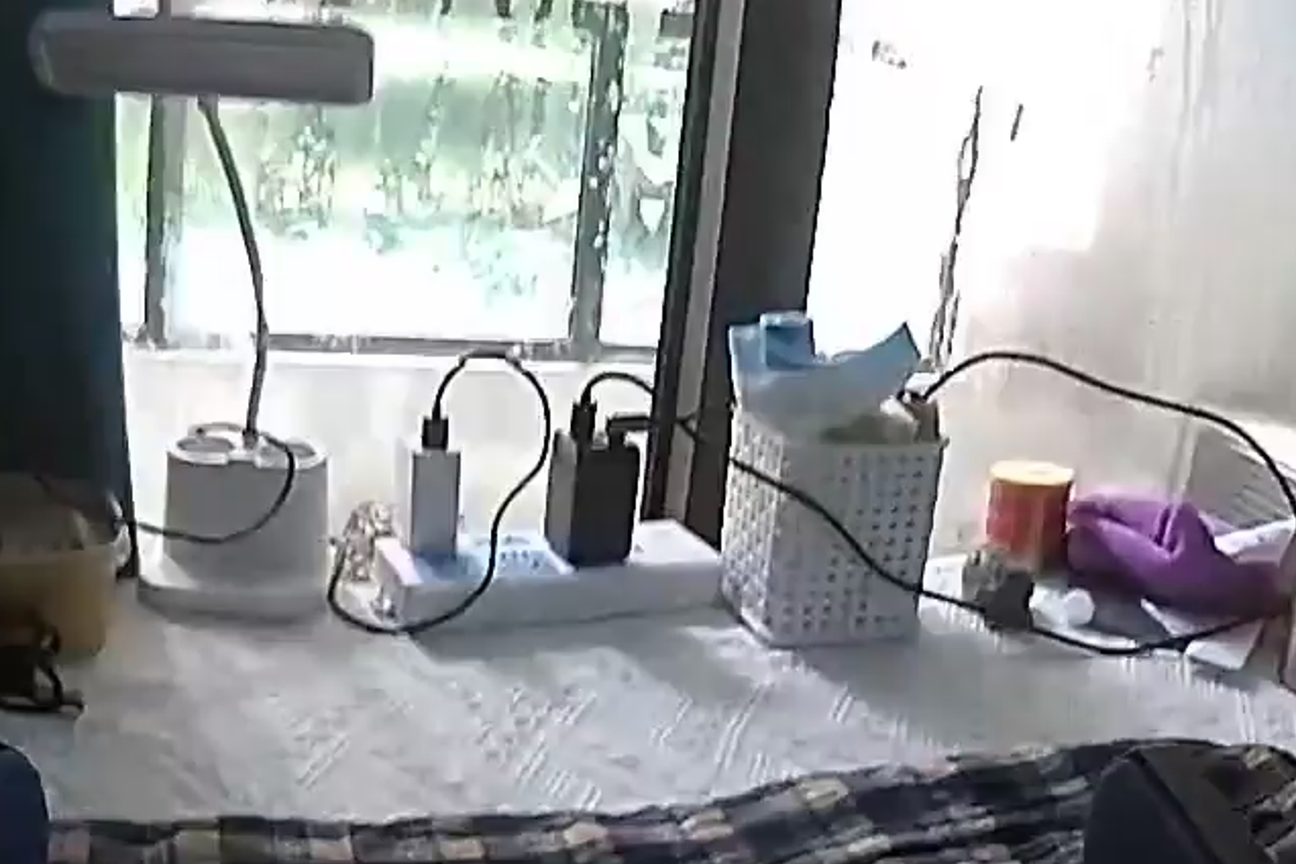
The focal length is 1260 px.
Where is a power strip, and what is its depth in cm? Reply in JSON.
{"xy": [663, 573], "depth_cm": 69.8}
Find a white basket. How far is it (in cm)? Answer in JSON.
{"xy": [799, 581], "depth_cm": 65.8}
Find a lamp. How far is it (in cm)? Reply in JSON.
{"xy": [245, 498], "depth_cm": 66.4}
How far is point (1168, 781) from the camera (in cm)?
9.4
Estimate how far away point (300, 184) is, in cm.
71.9
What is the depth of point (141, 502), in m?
0.699
